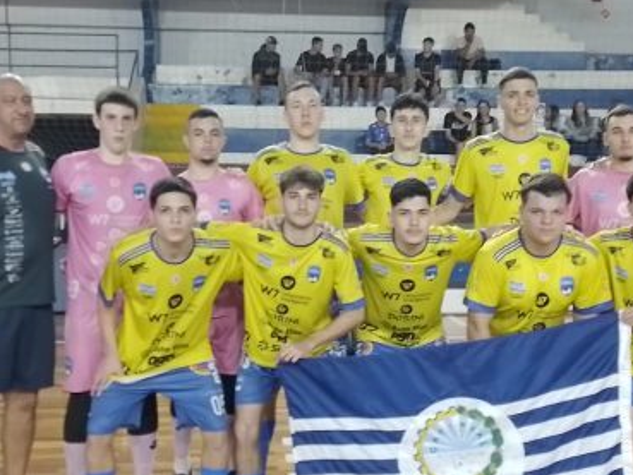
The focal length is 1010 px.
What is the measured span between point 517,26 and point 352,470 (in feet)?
42.2

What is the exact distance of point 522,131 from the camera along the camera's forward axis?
4.58 metres

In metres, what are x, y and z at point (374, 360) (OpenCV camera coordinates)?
(0.21, 0.45, 3.66)

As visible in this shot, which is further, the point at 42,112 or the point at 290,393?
the point at 42,112

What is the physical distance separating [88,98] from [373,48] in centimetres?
458

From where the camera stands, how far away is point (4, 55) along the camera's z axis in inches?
588

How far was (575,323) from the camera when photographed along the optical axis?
370 centimetres

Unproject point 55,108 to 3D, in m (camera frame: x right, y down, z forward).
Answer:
(-3.29, -1.63, 12.69)

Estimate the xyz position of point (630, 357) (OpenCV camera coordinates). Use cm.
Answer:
(118, 45, 378)

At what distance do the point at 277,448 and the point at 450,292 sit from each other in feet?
17.0

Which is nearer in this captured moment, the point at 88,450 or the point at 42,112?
the point at 88,450

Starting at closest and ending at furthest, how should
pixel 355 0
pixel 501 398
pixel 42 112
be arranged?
pixel 501 398 < pixel 42 112 < pixel 355 0

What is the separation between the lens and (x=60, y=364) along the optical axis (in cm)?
820

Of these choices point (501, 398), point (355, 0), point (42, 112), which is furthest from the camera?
point (355, 0)

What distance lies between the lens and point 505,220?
183 inches

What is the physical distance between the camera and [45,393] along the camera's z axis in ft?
22.6

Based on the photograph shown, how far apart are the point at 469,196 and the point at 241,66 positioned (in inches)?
430

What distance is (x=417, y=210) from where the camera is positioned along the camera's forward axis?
3755 mm

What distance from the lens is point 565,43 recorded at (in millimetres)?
15612

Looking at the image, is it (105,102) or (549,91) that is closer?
(105,102)

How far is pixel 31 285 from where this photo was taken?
382 centimetres

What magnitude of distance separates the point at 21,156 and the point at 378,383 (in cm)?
160

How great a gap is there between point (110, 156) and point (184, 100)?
416 inches
